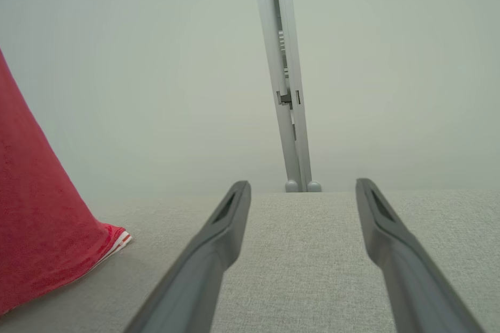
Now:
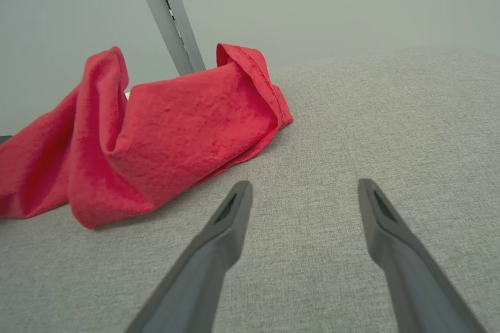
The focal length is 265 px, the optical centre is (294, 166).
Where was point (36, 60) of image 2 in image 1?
[178, 147]
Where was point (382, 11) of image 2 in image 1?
[492, 138]
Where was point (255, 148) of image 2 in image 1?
hidden
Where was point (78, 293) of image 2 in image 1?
out of view
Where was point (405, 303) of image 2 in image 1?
on the gripper
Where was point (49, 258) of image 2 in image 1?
out of view
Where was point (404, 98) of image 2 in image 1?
out of view
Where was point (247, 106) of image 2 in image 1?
hidden
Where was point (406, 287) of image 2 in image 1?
on the gripper
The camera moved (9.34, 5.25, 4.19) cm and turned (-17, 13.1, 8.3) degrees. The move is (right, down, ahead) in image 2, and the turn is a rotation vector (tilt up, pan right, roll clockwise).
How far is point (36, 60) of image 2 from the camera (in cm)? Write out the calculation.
Match in image 1: (178, 147)
Lens distortion: too large to triangulate
Estimated depth ≈ 64.3 cm
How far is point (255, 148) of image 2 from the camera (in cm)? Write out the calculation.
Match in image 1: hidden, so can't triangulate
Estimated depth ≈ 23.0 cm
